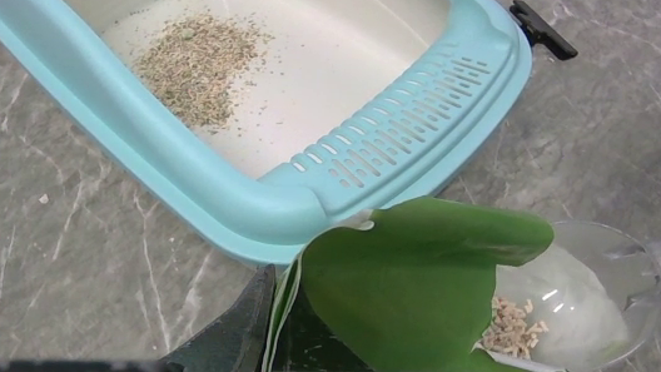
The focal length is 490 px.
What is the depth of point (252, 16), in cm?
57.5
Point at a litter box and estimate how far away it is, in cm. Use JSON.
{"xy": [372, 59], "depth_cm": 53.2}
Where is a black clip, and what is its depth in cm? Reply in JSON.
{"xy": [540, 31], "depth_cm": 53.8}
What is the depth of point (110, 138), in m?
0.37
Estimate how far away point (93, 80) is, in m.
0.35
